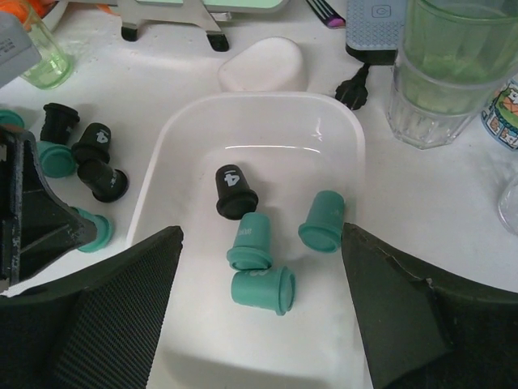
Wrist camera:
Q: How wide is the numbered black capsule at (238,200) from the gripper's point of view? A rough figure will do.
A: ~3 cm.
